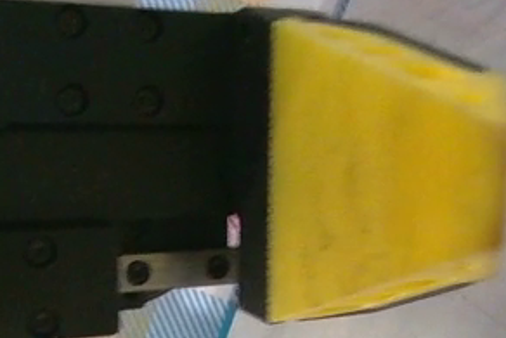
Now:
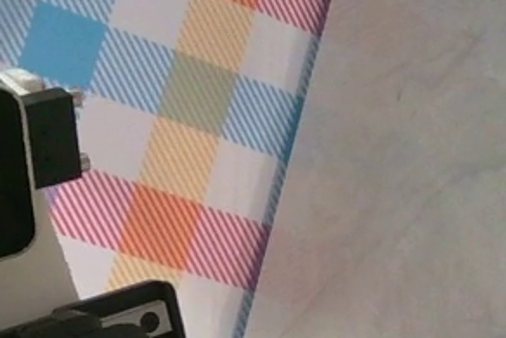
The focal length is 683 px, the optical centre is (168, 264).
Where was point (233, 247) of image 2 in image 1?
hidden
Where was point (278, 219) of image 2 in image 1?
hidden
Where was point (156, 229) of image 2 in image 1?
hidden
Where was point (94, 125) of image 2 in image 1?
hidden
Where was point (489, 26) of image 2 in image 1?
out of view
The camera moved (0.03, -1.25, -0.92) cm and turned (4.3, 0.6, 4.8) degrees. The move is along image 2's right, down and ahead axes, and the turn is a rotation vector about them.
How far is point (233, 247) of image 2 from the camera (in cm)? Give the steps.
In image 1: hidden, so can't triangulate
Depth: about 86.5 cm
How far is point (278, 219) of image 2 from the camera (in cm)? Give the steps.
In image 1: hidden, so can't triangulate
Depth: about 80.3 cm
